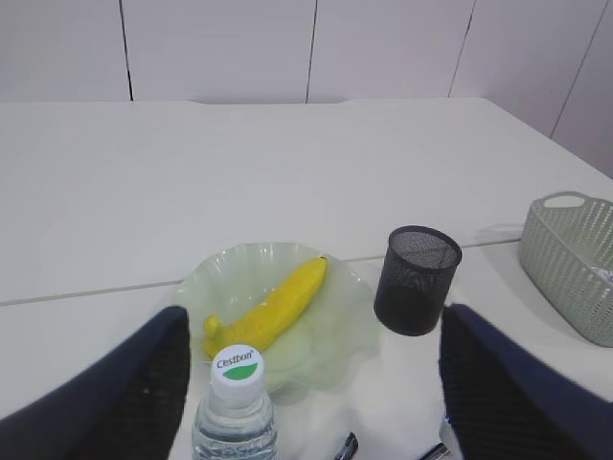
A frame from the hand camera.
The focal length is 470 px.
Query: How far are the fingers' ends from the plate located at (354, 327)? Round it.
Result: roughly 42 centimetres
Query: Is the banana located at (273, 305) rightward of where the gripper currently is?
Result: no
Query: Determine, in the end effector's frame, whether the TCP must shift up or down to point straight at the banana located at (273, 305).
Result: down
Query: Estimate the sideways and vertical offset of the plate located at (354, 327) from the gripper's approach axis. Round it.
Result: right 5 centimetres, then down 23 centimetres
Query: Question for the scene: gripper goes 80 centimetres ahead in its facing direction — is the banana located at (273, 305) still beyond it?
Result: no
